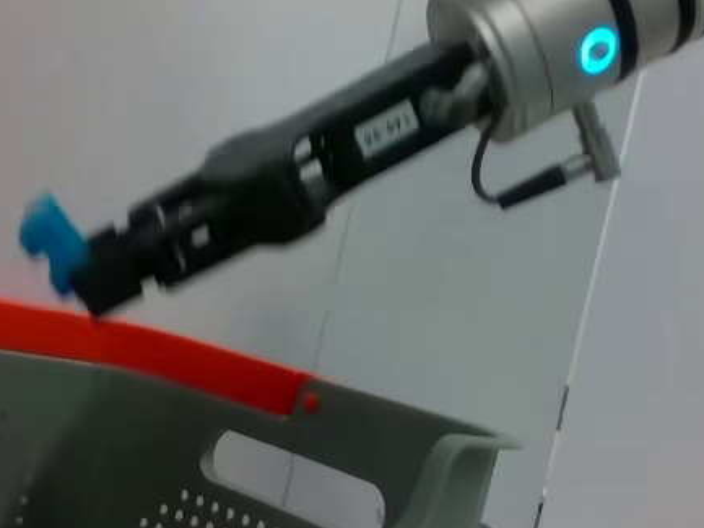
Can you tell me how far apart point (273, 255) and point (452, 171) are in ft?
0.646

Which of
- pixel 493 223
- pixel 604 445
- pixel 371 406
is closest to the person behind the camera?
pixel 371 406

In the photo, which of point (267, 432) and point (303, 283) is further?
point (303, 283)

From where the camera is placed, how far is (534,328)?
2.955ft

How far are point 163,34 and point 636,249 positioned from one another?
0.577 metres

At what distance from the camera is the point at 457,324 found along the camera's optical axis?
801 mm

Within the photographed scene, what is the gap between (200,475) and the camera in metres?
0.480

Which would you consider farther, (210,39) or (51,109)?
(210,39)

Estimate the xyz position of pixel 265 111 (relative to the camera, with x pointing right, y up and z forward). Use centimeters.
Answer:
(-5.2, 9.2, 59.4)

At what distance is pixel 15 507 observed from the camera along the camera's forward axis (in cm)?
47.8

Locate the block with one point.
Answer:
(52, 241)

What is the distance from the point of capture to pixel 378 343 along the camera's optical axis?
0.721 m

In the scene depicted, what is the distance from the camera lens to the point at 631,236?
961 mm

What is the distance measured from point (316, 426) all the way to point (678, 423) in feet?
1.838

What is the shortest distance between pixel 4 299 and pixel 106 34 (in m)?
0.143

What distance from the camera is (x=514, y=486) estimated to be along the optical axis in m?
0.923

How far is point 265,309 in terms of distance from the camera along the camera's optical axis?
62.3 centimetres

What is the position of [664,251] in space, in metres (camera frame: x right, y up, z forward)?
(0.292, 0.012, 0.942)
